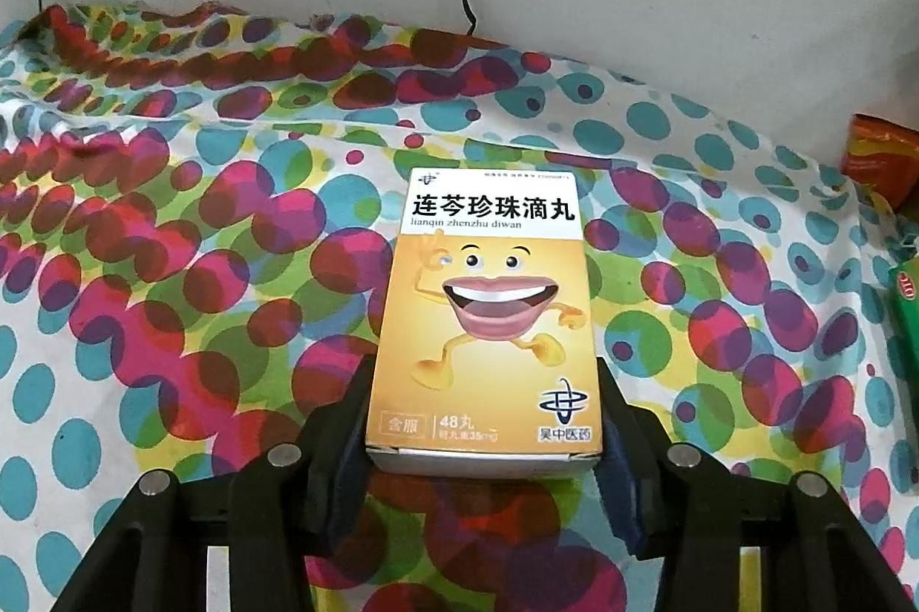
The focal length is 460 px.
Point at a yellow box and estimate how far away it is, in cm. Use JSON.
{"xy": [485, 382], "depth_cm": 9.7}
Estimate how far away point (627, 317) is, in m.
0.15
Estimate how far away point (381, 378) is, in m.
0.10
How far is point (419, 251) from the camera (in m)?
0.12
